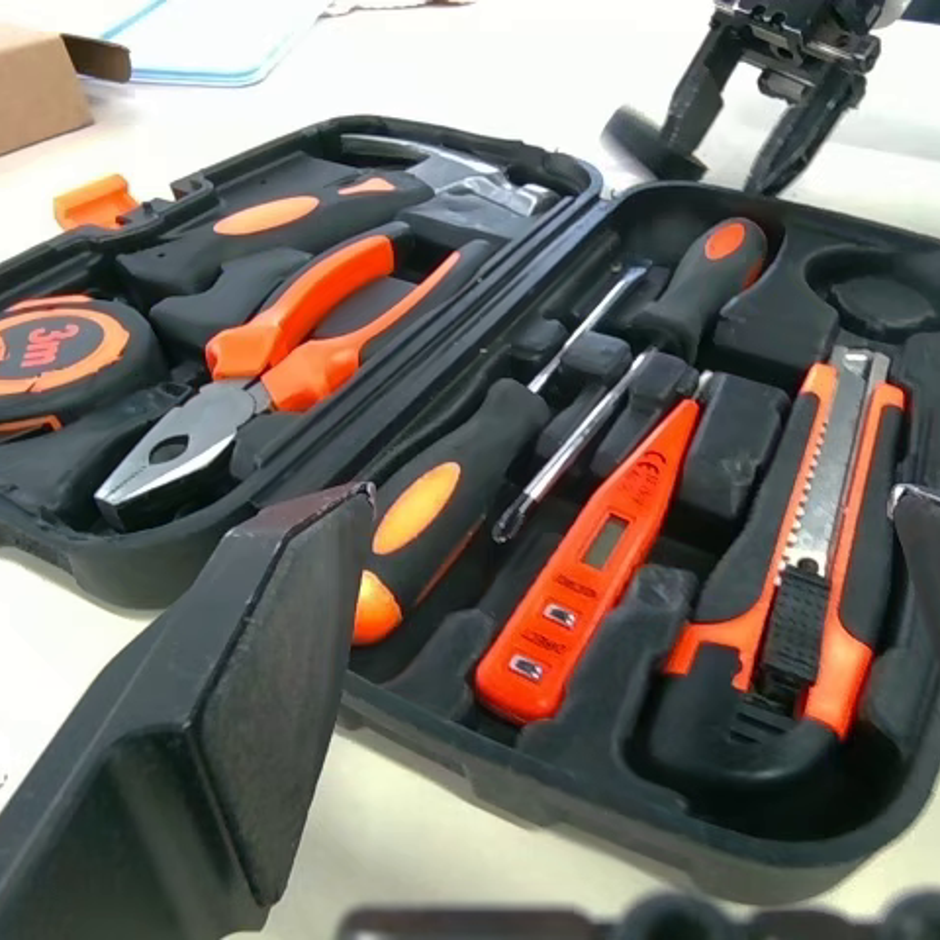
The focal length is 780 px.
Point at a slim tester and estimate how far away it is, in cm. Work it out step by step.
Position in the image: (594, 576)
Endpoints: (565, 535), (630, 579)
Size in pixels = √((630 − 565)² + (579 − 535)²) = 78 px
Real size ≈ 1.8 cm
Distance from the camera = focal length × real size ÷ size in pixels = 780 × 1.8 ÷ 78 = 18.0 cm
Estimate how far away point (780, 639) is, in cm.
15.7
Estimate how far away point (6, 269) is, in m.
0.237
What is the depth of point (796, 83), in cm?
32.9
